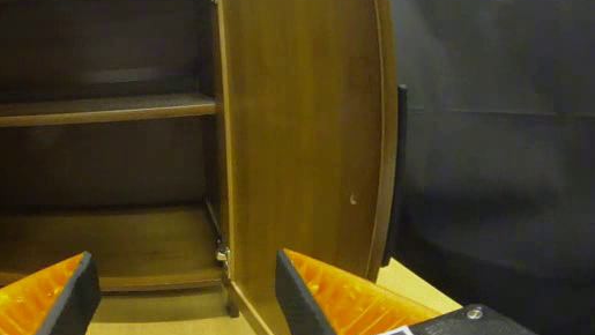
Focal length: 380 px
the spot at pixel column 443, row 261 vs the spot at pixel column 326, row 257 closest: spot at pixel column 326, row 257
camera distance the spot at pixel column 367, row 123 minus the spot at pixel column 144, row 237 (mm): -437
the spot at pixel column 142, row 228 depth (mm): 679
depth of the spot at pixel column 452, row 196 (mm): 1023
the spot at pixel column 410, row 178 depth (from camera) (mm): 1145
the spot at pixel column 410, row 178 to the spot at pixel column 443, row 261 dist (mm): 312
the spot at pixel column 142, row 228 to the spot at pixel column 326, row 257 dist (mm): 522
